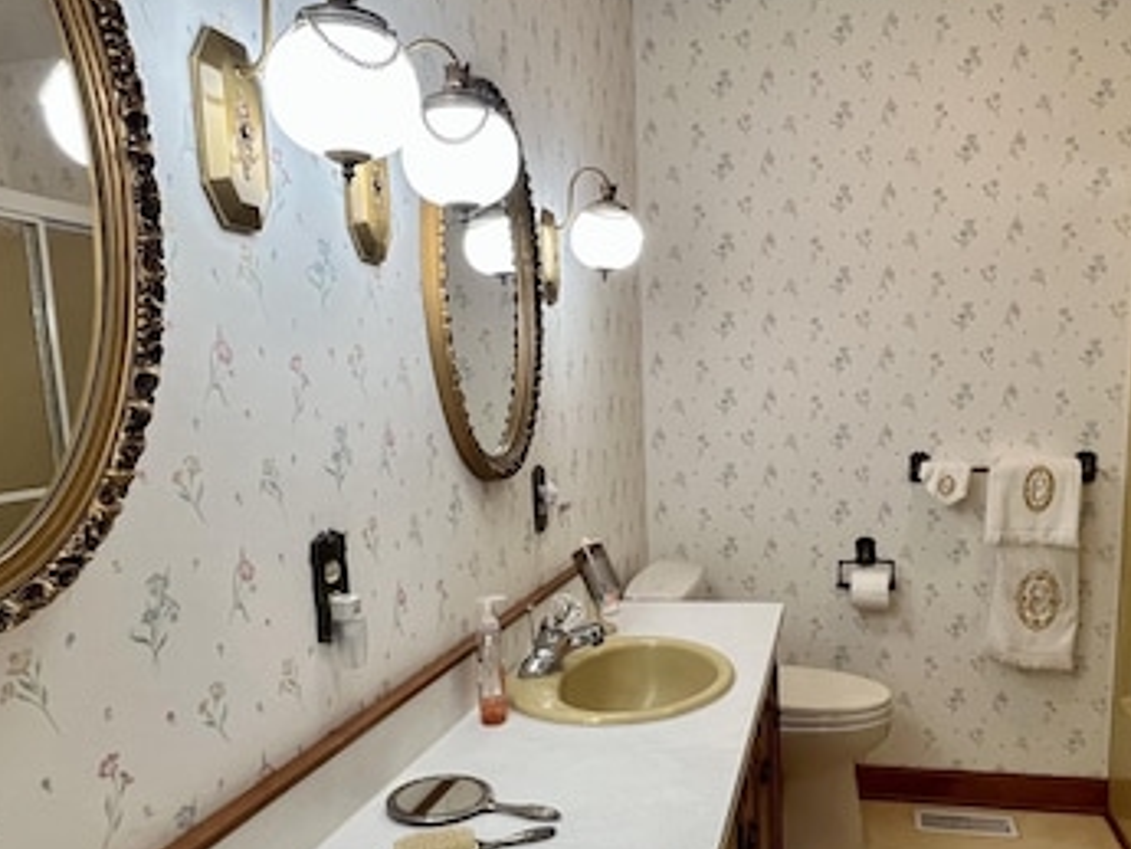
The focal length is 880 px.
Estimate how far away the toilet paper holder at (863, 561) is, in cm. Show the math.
Opposite edges: (835, 567), (896, 567)
True size: about 18.8 cm
Size in the image = 896 - 835 = 61 px
Distance from the camera = focal length * true size / size in the image = 880 * 18.8 / 61 = 271.2 cm
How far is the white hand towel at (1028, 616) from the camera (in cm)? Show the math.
Opposite edges: (1033, 545), (1033, 672)
True size: about 37.3 cm
Size in the image = 672 - 545 = 127 px
Distance from the camera = focal length * true size / size in the image = 880 * 37.3 / 127 = 258.5 cm
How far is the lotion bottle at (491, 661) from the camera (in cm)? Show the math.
Opposite edges: (485, 597), (495, 726)
True size: about 21.9 cm
Size in the image = sqrt((495 - 485)^2 + (726 - 597)^2) = 129 px
Distance from the camera = focal length * true size / size in the image = 880 * 21.9 / 129 = 149.4 cm
